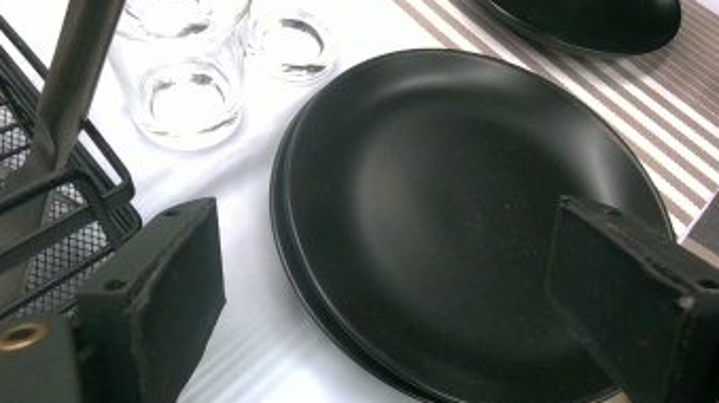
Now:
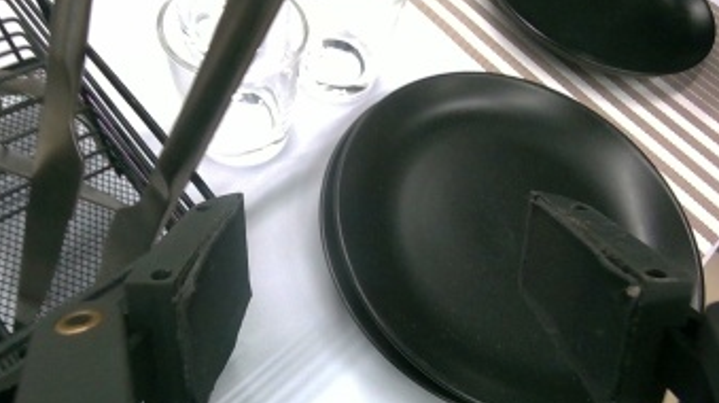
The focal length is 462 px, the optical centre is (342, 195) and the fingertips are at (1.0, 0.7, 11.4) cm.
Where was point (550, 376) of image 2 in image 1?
[524, 365]
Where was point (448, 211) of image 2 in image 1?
[411, 192]
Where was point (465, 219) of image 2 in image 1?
[429, 201]
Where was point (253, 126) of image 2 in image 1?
[202, 108]
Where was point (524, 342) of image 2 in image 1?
[495, 329]
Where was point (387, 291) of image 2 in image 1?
[343, 278]
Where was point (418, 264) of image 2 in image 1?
[379, 248]
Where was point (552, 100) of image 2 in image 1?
[518, 79]
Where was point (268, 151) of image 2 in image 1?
[217, 134]
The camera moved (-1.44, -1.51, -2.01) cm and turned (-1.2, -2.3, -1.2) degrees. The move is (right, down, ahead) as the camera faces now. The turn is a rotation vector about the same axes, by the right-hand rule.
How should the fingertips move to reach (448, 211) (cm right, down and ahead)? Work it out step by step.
Match in image 1: (411, 192)
Lens distortion: small
Corrected for the turn = (411, 192) rotated by (1.2, 2.3, 1.2) degrees = (430, 184)
Parallax in y = 184 - 211 = -27 px
Pixels from centre = 184 - 195 = -11 px
Depth = (focal length * move down - pixels from centre * move ahead) / parallax = (462 * (-1.51) - (-11) * (-2.01)) / (-27) = (-697.62 - 22.11) / (-27) = -719.73 / (-27) = 26.7 cm
Right of the camera = (x - centre x) * depth / focal length = (448 - 342) * 26.7 / 462 = 6.1 cm
Down from the camera = (y - centre y) * depth / focal length = (211 - 195) * 26.7 / 462 = 0.9 cm
Offset = (right, down, depth) - fingertips = (6.1, 0.9, 26.7) - (1.0, 0.7, 11.4) = (5.1, 0.2, 15.3) cm
Would closing now pinch that exact spot? no
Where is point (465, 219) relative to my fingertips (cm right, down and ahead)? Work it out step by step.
Match in image 1: (429, 201)
Lens distortion: small
Corrected for the turn = (429, 201) rotated by (1.2, 2.3, 1.2) degrees = (448, 193)
Parallax in y = 193 - 219 = -26 px
Pixels from centre = 193 - 195 = -2 px
Depth = (focal length * move down - pixels from centre * move ahead) / parallax = (462 * (-1.51) - (-2) * (-2.01)) / (-26) = (-697.62 - 4.02) / (-26) = -701.64 / (-26) = 27.0 cm
Right of the camera = (x - centre x) * depth / focal length = (465 - 342) * 27.0 / 462 = 7.2 cm
Down from the camera = (y - centre y) * depth / focal length = (219 - 195) * 27.0 / 462 = 1.4 cm
Offset = (right, down, depth) - fingertips = (7.2, 1.4, 27.0) - (1.0, 0.7, 11.4) = (6.2, 0.7, 15.6) cm
Would closing now pinch that exact spot? no
